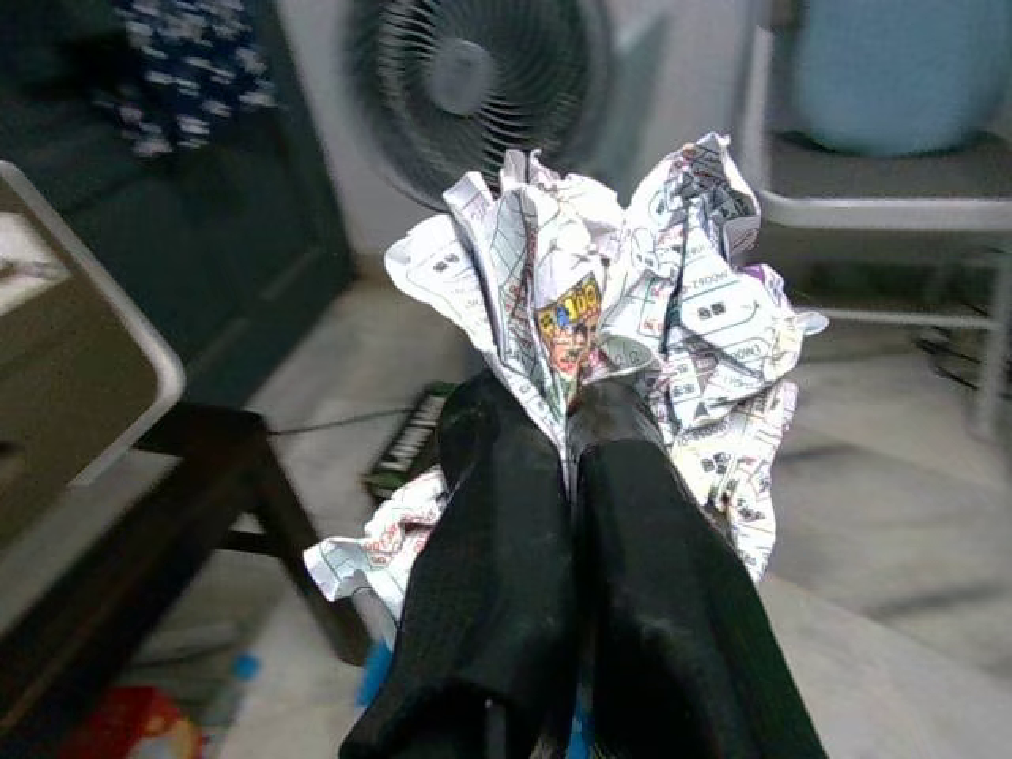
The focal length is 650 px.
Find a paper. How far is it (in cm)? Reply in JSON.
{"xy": [574, 288], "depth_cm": 9.3}
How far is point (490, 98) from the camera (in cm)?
56.1
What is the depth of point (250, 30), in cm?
112.7
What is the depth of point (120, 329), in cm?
46.3
